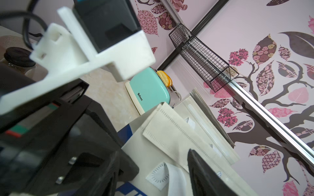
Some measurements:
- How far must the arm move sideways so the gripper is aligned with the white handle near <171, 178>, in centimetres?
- right: 1.9 centimetres
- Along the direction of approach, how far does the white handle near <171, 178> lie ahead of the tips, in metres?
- 0.005 metres
